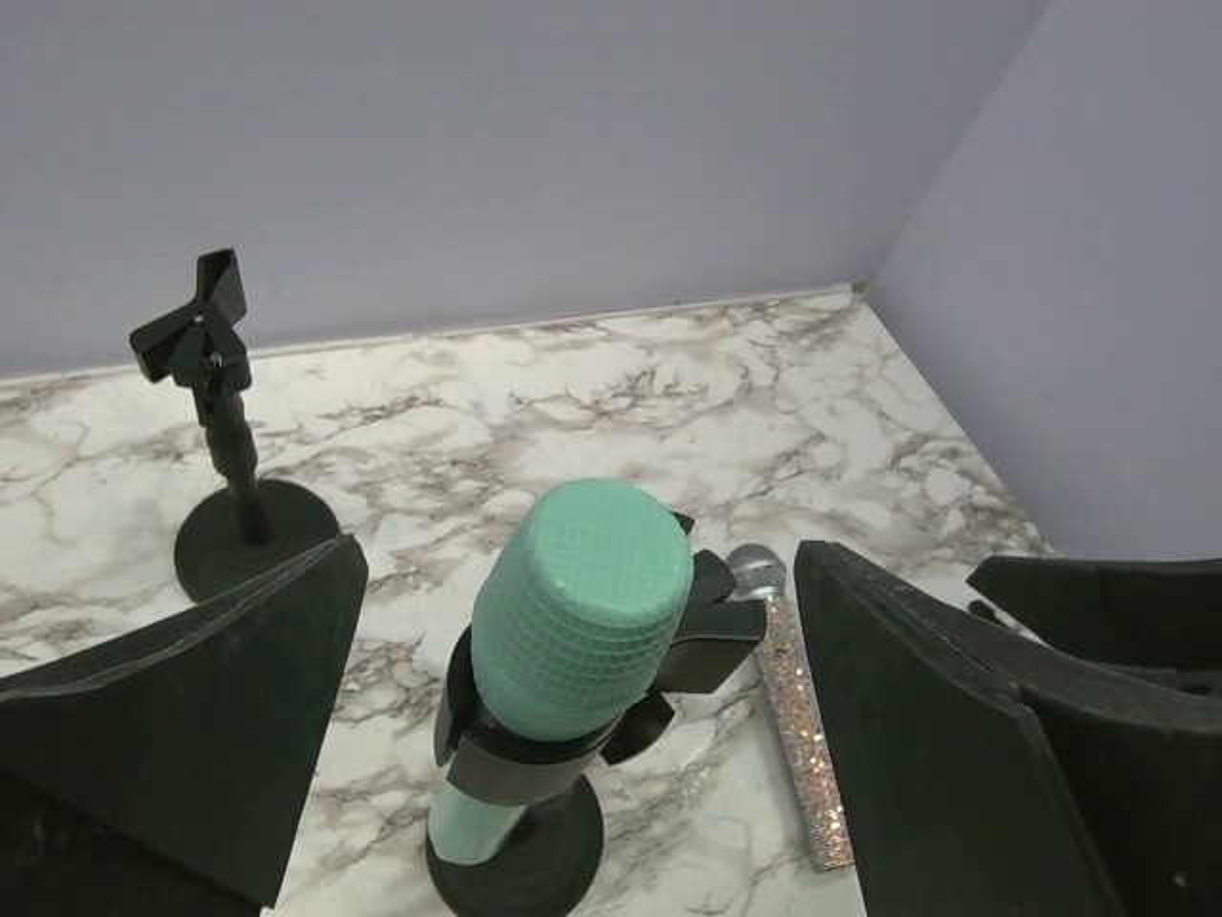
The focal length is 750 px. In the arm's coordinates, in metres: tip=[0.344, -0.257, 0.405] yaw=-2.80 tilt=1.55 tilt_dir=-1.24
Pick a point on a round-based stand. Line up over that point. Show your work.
Round-based stand: pixel (516, 860)
Going straight down, the gripper lands at: (584, 561)
Error right in the picture ≈ 0.035 m, ignoring height (the point only appears left of the landing spot because of the viewpoint)
Error up in the picture ≈ 0.016 m, ignoring height (the point only appears below the landing spot because of the viewpoint)
Picture right, in the arm's axes = (cos(yaw), sin(yaw)) = (cos(-2.80), sin(-2.80)) = (-0.942, -0.335)
Picture up, in the arm's axes = (-sin(yaw), cos(yaw)) = (0.335, -0.942)
Move = error right × picture right + error up × picture up = 0.035 × (-0.942, -0.335) + 0.016 × (0.335, -0.942) = (-0.028, -0.027) m
New position = tip + move = (0.344, -0.257) + (-0.028, -0.027) = (0.316, -0.284) m
Distance to move = √((-0.028)² + (-0.027)²) = 0.039 m
Lined up before moving (within 0.02 m)? 0.039 ≥ 0.02, so no
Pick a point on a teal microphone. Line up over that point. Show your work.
Teal microphone: pixel (573, 621)
Going straight down, the gripper lands at: (584, 561)
Error right in the picture ≈ -0.002 m
Error up in the picture ≈ -0.013 m
Picture right, in the arm's axes = (cos(yaw), sin(yaw)) = (cos(-2.80), sin(-2.80)) = (-0.942, -0.335)
Picture up, in the arm's axes = (-sin(yaw), cos(yaw)) = (0.335, -0.942)
Move = error right × picture right + error up × picture up = -0.002 × (-0.942, -0.335) + (-0.013) × (0.335, -0.942) = (-0.002, 0.013) m
New position = tip + move = (0.344, -0.257) + (-0.002, 0.013) = (0.342, -0.244) m
Distance to move = √((-0.002)² + 0.013²) = 0.013 m
Lined up before moving (within 0.02 m)? 0.013 < 0.02, so yes
